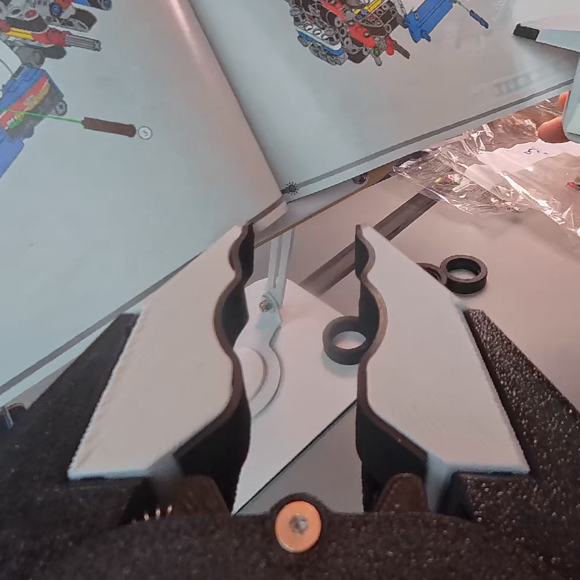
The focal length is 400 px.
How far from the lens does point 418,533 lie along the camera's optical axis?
5.2 centimetres

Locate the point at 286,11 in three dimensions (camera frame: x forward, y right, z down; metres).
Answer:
(0.176, -0.001, -0.129)

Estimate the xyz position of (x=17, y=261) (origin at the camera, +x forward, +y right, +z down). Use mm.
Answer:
(133, -86, -10)

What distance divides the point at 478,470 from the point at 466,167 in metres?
0.47

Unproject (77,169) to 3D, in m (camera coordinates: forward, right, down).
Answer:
(0.137, -0.071, -0.042)

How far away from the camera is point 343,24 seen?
187 mm

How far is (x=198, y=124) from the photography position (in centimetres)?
15.1

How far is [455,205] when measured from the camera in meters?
0.45

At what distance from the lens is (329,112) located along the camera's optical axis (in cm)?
18.9

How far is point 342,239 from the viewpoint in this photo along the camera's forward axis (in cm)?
45.4

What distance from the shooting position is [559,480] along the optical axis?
0.06 m

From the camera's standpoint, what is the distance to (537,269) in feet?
1.21

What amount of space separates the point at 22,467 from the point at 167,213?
9.7cm

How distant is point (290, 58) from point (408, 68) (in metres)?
0.07

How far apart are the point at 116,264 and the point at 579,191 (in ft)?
1.58

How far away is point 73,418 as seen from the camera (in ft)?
0.24

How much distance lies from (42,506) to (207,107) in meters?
0.14
